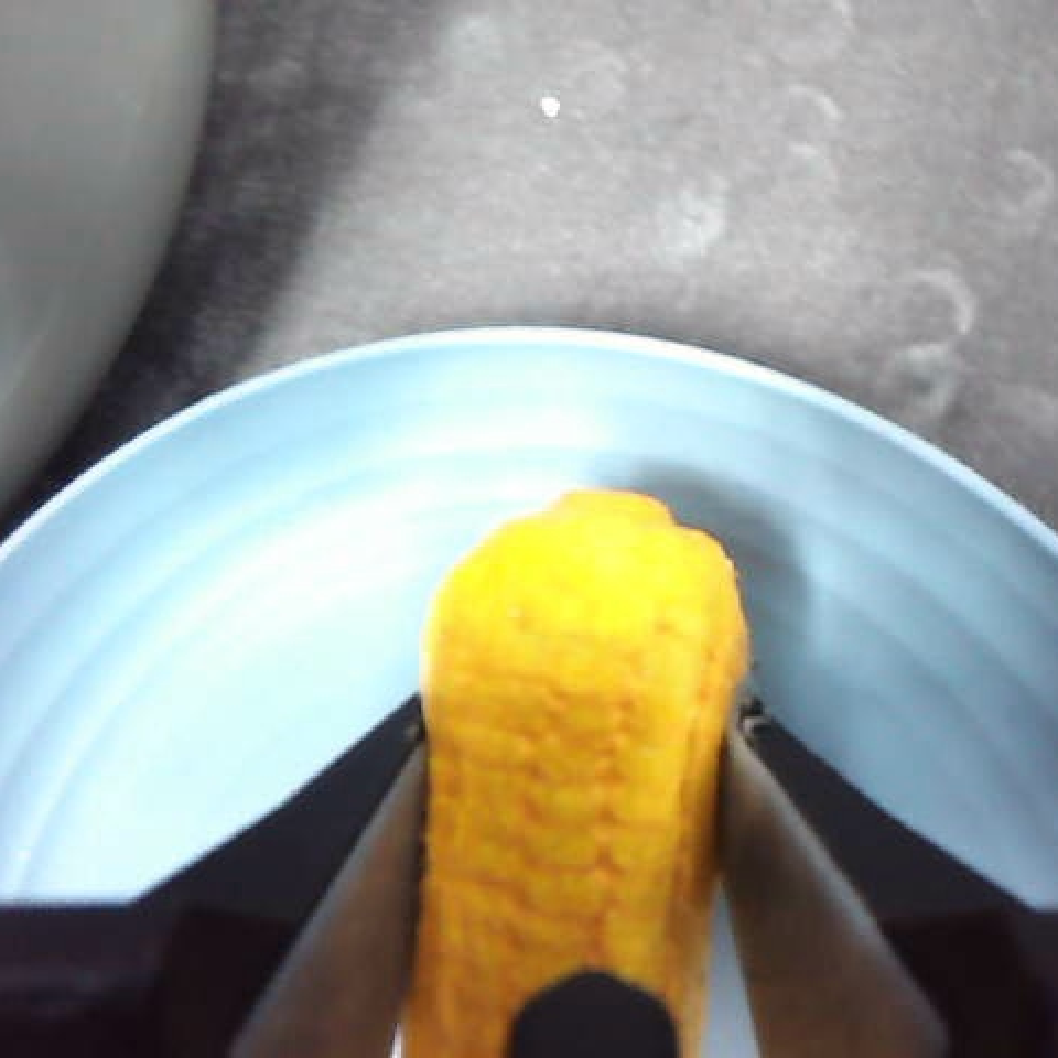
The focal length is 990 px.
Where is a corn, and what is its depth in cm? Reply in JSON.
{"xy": [587, 638], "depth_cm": 10.7}
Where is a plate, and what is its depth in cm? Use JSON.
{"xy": [179, 640], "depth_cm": 15.5}
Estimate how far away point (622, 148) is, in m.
0.168
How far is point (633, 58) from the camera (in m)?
0.172
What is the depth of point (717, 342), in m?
0.156
